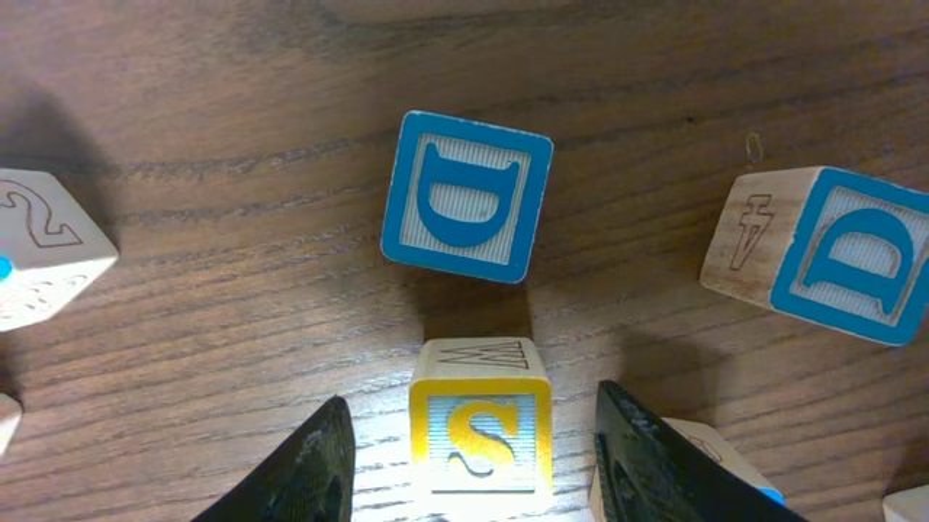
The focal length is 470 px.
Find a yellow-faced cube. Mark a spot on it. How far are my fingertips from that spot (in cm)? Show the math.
Where the fingertips would meet: pixel (458, 431), depth ≈ 9.5 cm
Yellow-faced cube: pixel (482, 389), depth ≈ 9.8 cm
Forward = object depth - fingertip depth = 9.8 - 9.5 = 0.3 cm
Right of the fingertips ≈ 0.5 cm
Down from the fingertips ≈ -0.8 cm
Distance = √(forward² + right² + down²) = √(0.3² + 0.5² + (-0.8)²) = 1.0 cm
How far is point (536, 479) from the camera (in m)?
0.099
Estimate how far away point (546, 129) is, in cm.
12.2
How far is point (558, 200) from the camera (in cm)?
12.3
